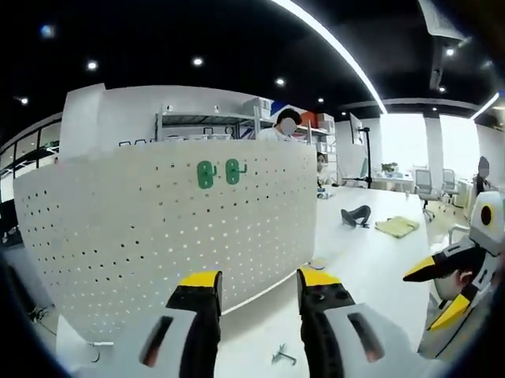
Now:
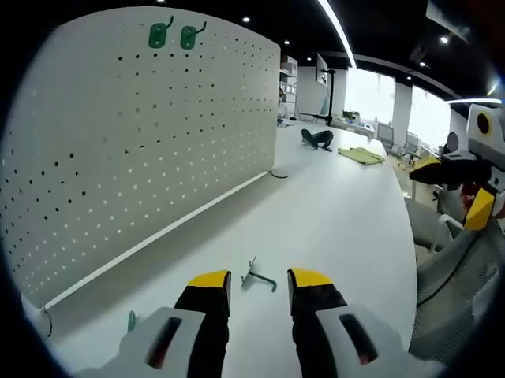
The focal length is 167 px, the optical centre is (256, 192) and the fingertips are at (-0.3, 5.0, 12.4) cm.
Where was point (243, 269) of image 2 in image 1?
[274, 350]
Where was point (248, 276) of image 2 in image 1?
[278, 355]
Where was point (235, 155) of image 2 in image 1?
[270, 256]
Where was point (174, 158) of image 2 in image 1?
[216, 266]
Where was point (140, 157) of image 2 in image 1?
[187, 265]
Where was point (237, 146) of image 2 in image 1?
[273, 248]
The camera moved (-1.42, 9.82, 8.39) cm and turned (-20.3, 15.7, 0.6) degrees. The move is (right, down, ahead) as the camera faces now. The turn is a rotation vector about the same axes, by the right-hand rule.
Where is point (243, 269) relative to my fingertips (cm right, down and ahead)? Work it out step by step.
Same point in image 1: (274, 350)
Lens distortion: too large to triangulate
Depth: about 20.9 cm
Right of the camera: about -1.8 cm
Down from the camera: about 10.3 cm
From the fingertips = (right, down, depth) - fingertips = (-1.8, 10.3, 20.9) - (-0.3, 5.0, 12.4) = (-1.5, 5.3, 8.5) cm
Between the fingers? no
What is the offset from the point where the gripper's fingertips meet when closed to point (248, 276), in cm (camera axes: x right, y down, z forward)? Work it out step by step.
Same point in image 1: (278, 355)
Lens distortion: too large to triangulate
Depth: about 20.0 cm
Right of the camera: about -1.0 cm
Down from the camera: about 11.1 cm
From the fingertips = (right, down, depth) - fingertips = (-1.0, 11.1, 20.0) - (-0.3, 5.0, 12.4) = (-0.7, 6.1, 7.6) cm
Between the fingers? no
